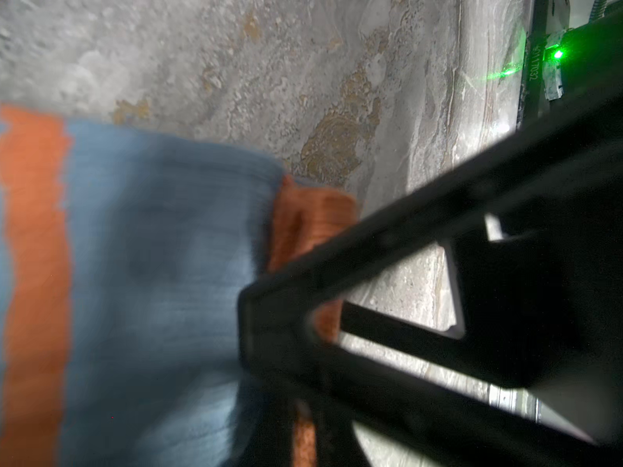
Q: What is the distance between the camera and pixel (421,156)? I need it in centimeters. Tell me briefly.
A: About 14.7 centimeters.
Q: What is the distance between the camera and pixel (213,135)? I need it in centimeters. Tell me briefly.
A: About 8.0 centimeters.
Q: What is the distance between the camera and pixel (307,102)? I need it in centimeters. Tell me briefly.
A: About 10.0 centimeters.
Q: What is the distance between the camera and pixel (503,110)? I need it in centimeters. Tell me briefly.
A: About 21.1 centimeters.
